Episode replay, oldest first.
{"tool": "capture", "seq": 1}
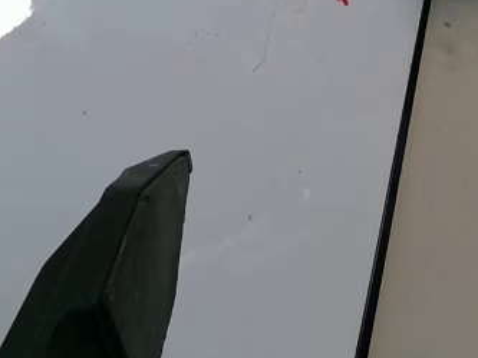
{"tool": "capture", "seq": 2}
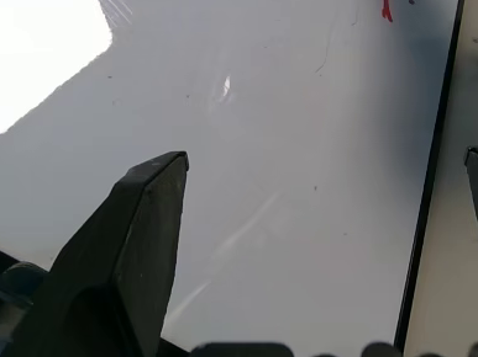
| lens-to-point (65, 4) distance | 6.3 inches |
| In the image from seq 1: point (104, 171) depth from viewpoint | 6.1 inches |
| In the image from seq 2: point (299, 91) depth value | 7.9 inches |
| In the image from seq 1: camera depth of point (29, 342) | 3.0 inches |
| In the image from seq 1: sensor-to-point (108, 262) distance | 3.4 inches |
